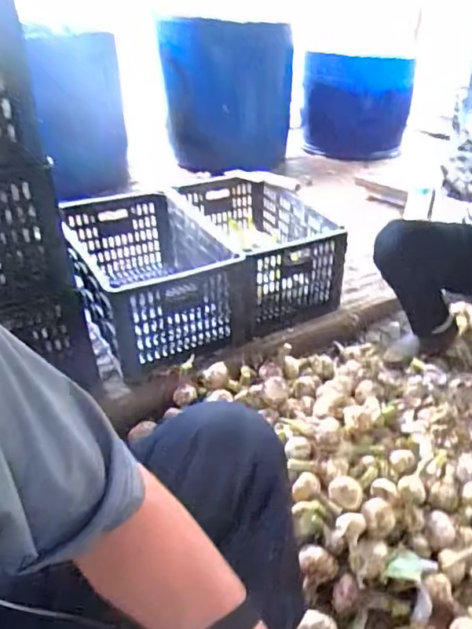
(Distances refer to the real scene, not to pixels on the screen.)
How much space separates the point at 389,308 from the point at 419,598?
83.4 cm

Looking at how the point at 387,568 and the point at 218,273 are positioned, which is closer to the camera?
the point at 387,568

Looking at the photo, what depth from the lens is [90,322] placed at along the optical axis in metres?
1.263

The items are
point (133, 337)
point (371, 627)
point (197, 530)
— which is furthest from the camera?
point (133, 337)

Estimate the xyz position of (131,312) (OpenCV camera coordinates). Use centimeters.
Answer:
(-19.9, 0.1, 104.8)

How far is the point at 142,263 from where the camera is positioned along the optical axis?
149.9 centimetres

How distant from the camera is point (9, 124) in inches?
32.80

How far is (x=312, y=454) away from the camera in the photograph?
2.800 feet

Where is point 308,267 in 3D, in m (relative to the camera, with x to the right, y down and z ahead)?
(0.188, -0.114, 1.269)

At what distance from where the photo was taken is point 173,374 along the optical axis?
3.728ft

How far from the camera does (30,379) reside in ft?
1.014

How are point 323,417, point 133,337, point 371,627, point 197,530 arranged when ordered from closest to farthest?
1. point 197,530
2. point 371,627
3. point 323,417
4. point 133,337

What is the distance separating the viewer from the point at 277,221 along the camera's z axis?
5.101 feet

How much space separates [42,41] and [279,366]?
1.371m

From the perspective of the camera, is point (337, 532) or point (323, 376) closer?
point (337, 532)

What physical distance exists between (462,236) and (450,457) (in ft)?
1.694

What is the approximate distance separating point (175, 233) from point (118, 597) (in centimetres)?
116.2

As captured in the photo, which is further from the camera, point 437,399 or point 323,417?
point 437,399

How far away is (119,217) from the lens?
1412mm

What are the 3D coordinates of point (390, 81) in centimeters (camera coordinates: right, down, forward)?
(72.1, -105.6, 234.4)

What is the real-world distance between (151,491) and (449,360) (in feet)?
3.585

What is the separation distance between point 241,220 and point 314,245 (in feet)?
1.382

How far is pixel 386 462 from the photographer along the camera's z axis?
0.891 metres
